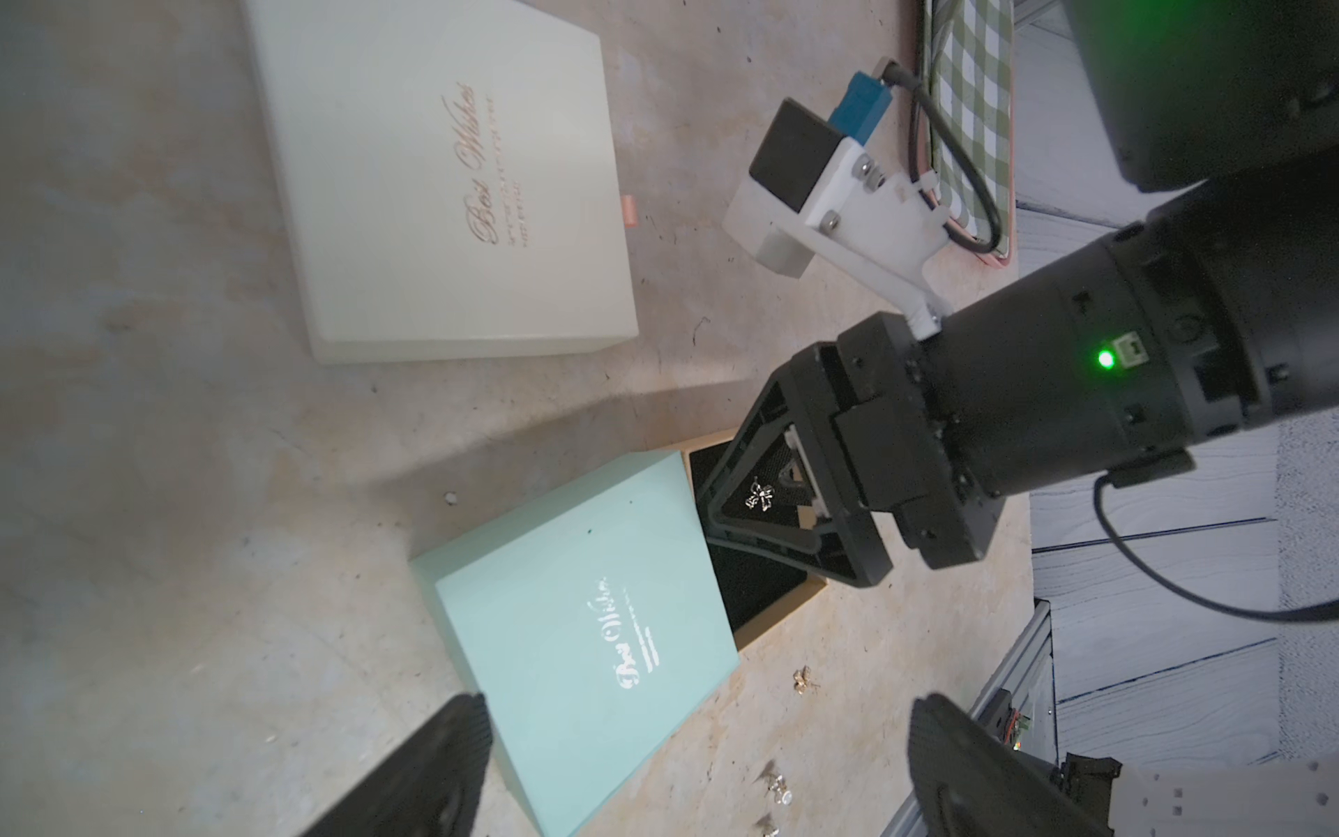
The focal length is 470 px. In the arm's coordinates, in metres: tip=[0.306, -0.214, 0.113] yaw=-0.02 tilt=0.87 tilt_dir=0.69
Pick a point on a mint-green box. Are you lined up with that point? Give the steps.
Mint-green box: at (580, 601)
Where the gripper would land if lowered straight down: (547, 630)
Gap right in the picture ~ 0.011 m
Gap up in the picture ~ 0.006 m
Picture right, in the arm's axes = (cos(yaw), sin(yaw)) = (cos(-0.02), sin(-0.02)) = (1.000, -0.020)
Picture up, in the arm's axes = (-sin(yaw), cos(yaw)) = (0.020, 1.000)
Move = gap right * picture right + gap up * picture up = 0.011 * (1.000, -0.020) + 0.006 * (0.020, 1.000) = (0.011, 0.006) m
Goal = tip + move = (0.306, -0.214) + (0.011, 0.006) = (0.317, -0.208) m
Distance to move = sqrt(0.011**2 + 0.006**2) = 0.013 m
Lined up (within 0.02 m)? 0.013 < 0.02, so yes
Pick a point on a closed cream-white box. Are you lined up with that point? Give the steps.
Closed cream-white box: at (434, 183)
Where the gripper would land if lowered straight down: (547, 630)
Gap right in the picture ~ -0.033 m
Gap up in the picture ~ 0.118 m
Picture right, in the arm's axes = (cos(yaw), sin(yaw)) = (cos(-0.02), sin(-0.02)) = (1.000, -0.020)
Picture up, in the arm's axes = (-sin(yaw), cos(yaw)) = (0.020, 1.000)
Move = gap right * picture right + gap up * picture up = -0.033 * (1.000, -0.020) + 0.118 * (0.020, 1.000) = (-0.031, 0.119) m
Goal = tip + move = (0.306, -0.214) + (-0.031, 0.119) = (0.275, -0.095) m
Distance to move = sqrt((-0.031)**2 + 0.119**2) = 0.123 m
Lined up (within 0.02 m)? 0.123 >= 0.02, so no
